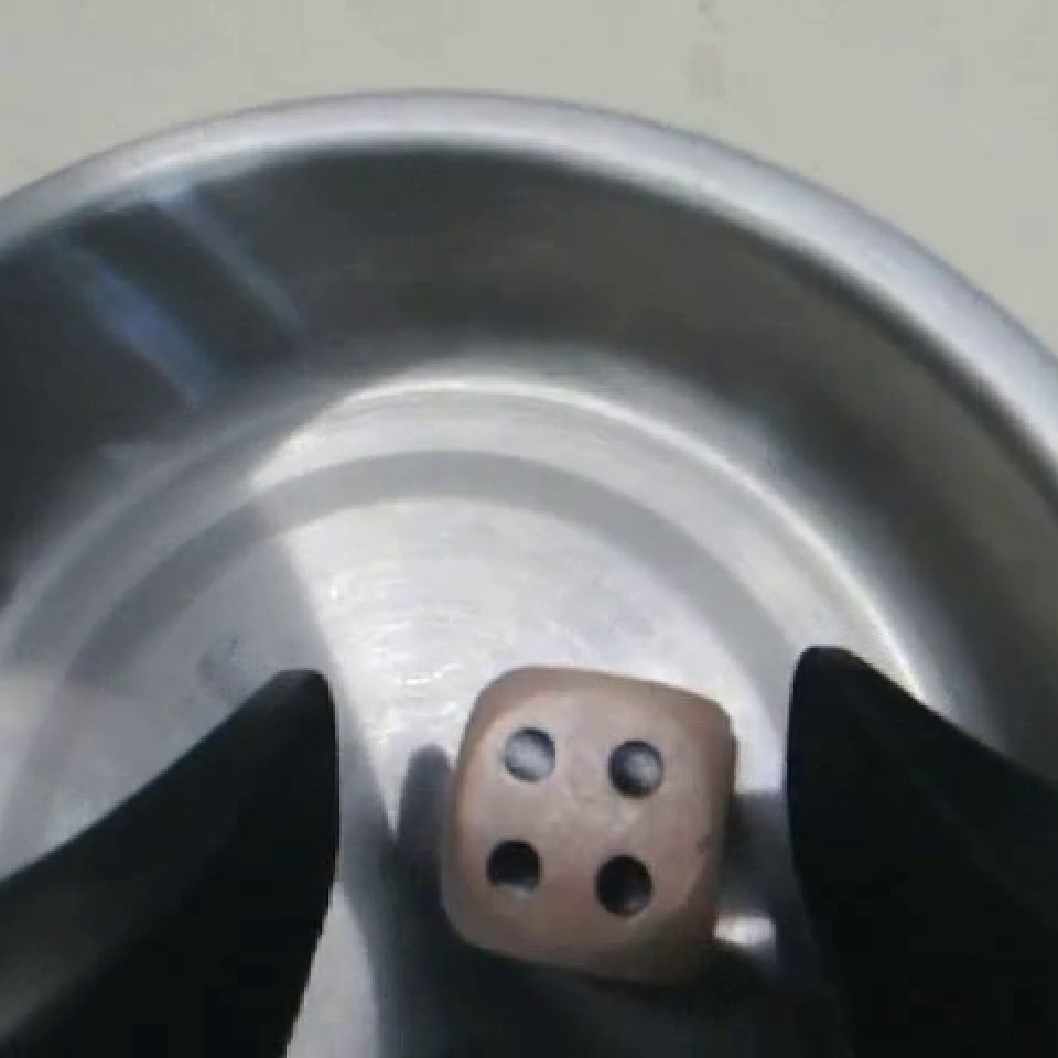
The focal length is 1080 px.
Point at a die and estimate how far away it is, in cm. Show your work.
Position in the image: (596, 776)
Edges: (566, 965), (605, 675)
Size in the image = sqrt((605 - 566)^2 + (965 - 675)^2) = 293 px
Physical size ≈ 3.0 cm
Distance = focal length * physical size / size in the image = 1080 * 3.0 / 293 = 11.1 cm
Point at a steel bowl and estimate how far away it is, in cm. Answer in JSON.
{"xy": [404, 395], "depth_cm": 16.4}
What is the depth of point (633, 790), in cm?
11.6
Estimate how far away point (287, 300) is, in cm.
15.4
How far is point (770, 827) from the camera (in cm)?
13.8
